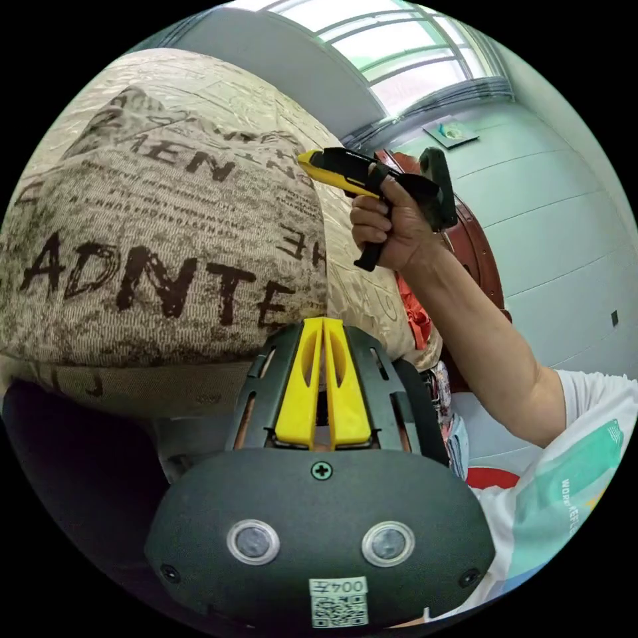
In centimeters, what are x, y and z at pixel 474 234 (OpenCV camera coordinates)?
(121.0, -72.4, 109.3)

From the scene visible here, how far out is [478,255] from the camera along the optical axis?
1.079 metres

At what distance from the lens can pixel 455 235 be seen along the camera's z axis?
1.179 m

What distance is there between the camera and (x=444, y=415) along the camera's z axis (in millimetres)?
746

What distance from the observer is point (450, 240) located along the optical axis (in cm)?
120.0

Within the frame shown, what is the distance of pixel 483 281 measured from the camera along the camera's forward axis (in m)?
1.056

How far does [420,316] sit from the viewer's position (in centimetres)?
65.0

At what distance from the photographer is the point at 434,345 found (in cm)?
92.0

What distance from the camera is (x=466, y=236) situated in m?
1.130

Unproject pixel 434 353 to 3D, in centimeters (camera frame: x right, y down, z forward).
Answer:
(60.6, 15.0, 90.3)

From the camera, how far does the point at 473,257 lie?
3.608 ft
